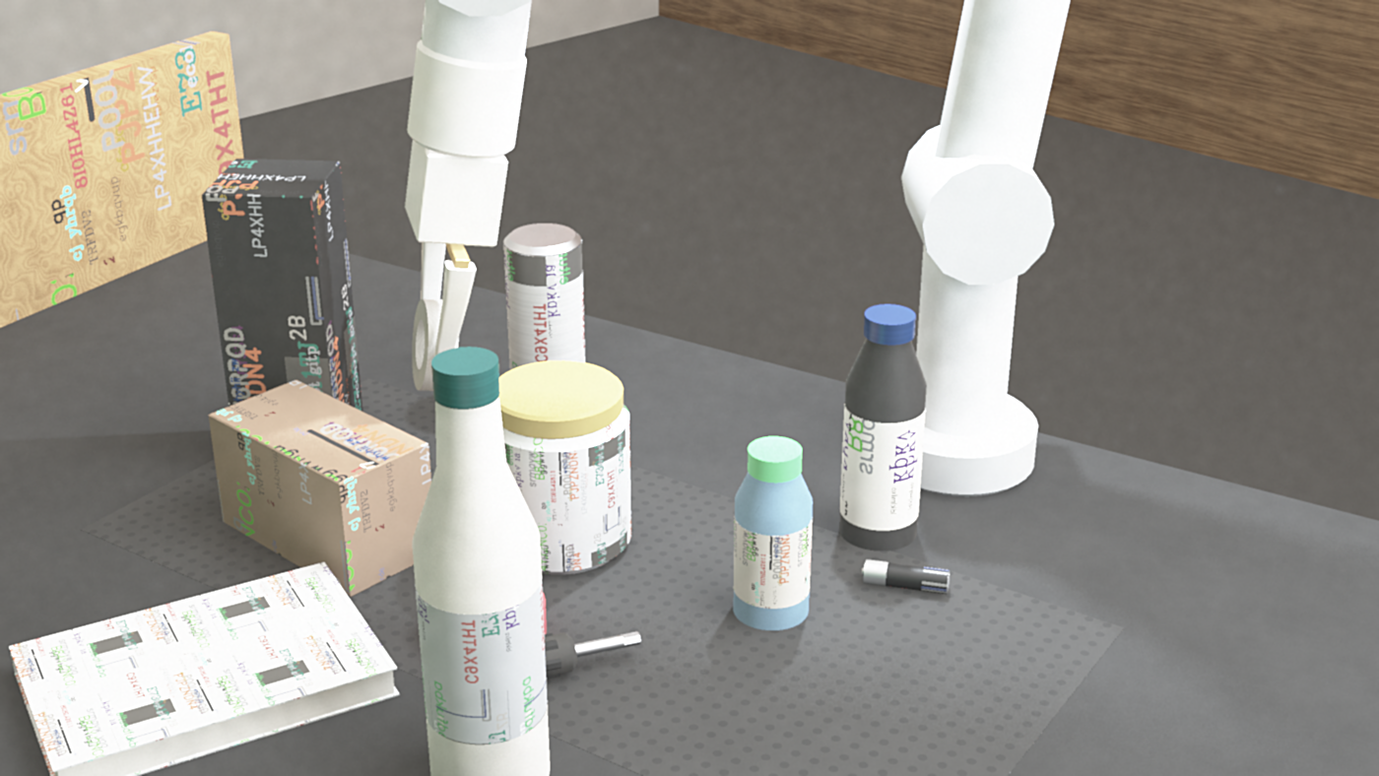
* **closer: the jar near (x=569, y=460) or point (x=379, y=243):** jar near (x=569, y=460)
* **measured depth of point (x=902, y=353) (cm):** 103
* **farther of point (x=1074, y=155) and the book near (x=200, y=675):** point (x=1074, y=155)
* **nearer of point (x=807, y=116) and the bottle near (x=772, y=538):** bottle near (x=772, y=538)
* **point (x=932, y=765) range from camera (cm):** 89
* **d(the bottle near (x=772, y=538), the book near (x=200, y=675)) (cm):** 32
